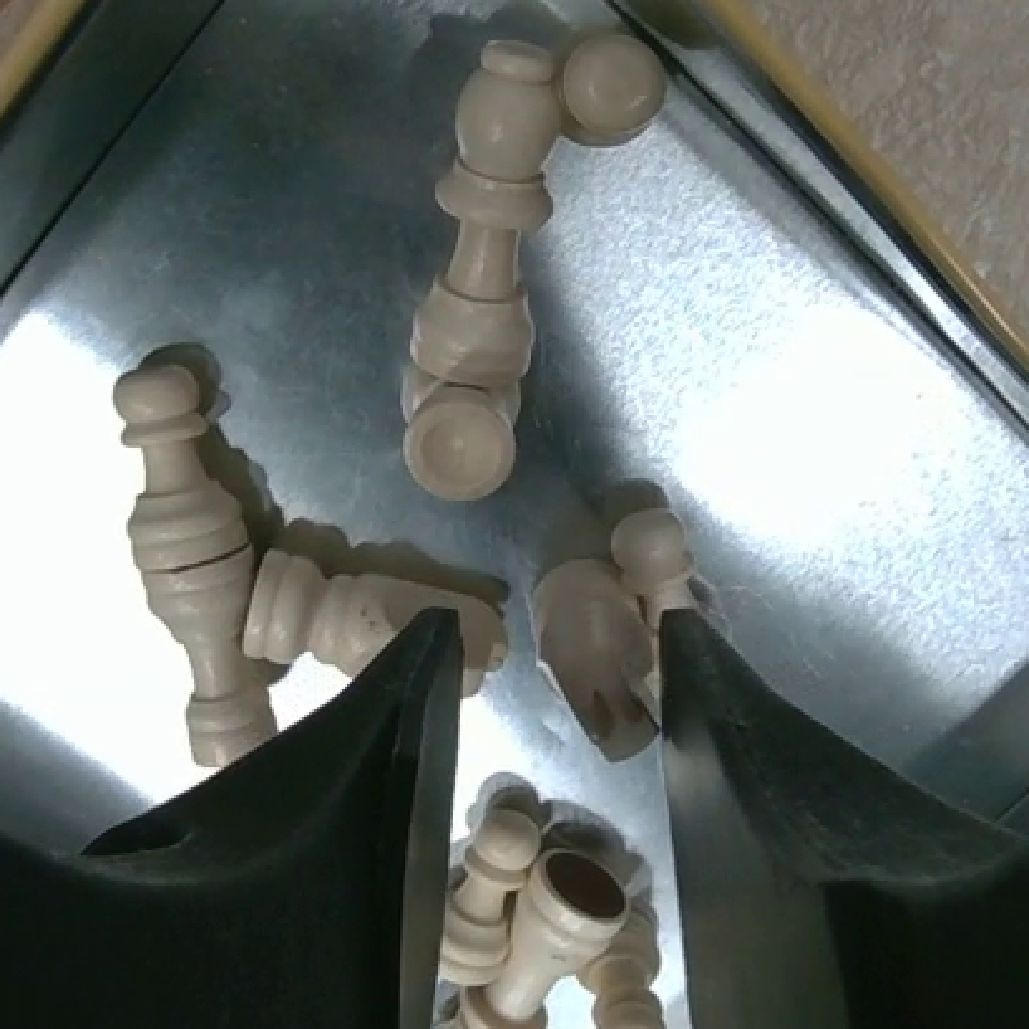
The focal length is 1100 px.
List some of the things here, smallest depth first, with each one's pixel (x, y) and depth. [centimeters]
- beige chess piece: [612, 86], 12.6 cm
- beige chess piece: [474, 335], 14.4 cm
- beige chess piece: [187, 534], 15.2 cm
- beige chess piece: [293, 610], 15.6 cm
- beige chess piece: [595, 645], 16.2 cm
- beige chess piece: [650, 549], 16.3 cm

